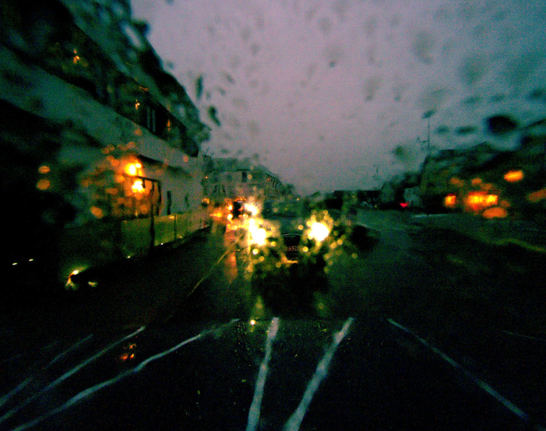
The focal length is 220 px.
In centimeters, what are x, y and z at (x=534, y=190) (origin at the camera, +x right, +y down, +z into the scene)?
(3307, -312, 2743)

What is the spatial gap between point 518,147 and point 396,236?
32.3m

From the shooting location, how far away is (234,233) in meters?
11.9

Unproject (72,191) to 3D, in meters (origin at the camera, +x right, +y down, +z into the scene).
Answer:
(-5.41, -0.64, 6.06)

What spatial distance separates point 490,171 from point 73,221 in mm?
43023

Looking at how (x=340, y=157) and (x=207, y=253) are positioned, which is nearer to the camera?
(x=207, y=253)

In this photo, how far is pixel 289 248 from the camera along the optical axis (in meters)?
4.79

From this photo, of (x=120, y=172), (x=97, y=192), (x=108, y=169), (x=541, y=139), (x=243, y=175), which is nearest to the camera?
(x=97, y=192)

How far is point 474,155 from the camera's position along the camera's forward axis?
33.8 metres

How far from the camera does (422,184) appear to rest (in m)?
50.7

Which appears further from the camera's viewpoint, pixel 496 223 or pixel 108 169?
pixel 496 223

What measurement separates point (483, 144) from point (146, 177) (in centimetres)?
5228

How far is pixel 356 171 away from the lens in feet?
27.6

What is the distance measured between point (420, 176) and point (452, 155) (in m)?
8.01

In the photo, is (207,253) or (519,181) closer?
(207,253)

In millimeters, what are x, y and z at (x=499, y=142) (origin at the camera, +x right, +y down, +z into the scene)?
(35226, -11378, 33495)

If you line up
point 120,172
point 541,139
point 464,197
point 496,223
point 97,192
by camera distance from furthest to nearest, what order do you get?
point 464,197 > point 541,139 > point 496,223 > point 120,172 > point 97,192

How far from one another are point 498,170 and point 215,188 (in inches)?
2018

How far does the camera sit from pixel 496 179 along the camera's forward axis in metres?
28.9

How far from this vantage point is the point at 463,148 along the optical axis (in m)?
43.9

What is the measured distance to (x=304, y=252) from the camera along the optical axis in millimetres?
4777

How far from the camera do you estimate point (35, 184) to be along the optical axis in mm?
5645

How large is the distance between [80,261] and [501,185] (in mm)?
41119
